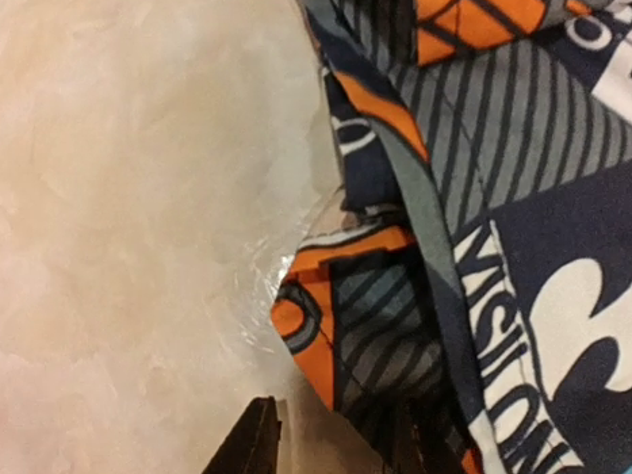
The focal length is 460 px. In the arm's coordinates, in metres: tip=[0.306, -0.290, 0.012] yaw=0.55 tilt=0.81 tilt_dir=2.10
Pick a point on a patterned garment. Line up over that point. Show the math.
Patterned garment: pixel (533, 263)
Going straight down, the gripper lands at: (335, 420)
Offset right in the picture: about 0.040 m
Offset up in the picture: about 0.032 m
Picture right, in the arm's axes = (cos(yaw), sin(yaw)) = (cos(0.55), sin(0.55)) = (0.853, 0.523)
Picture up, in the arm's axes = (-sin(yaw), cos(yaw)) = (-0.523, 0.853)
Move = offset right * picture right + offset up * picture up = 0.040 * (0.853, 0.523) + 0.032 * (-0.523, 0.853) = (0.017, 0.048) m
Target = tip + move = (0.306, -0.290) + (0.017, 0.048) = (0.323, -0.242) m
Distance to move = sqrt(0.017^2 + 0.048^2) = 0.051 m
Lined up before the move (within 0.02 m)? 0.051 >= 0.02, so no
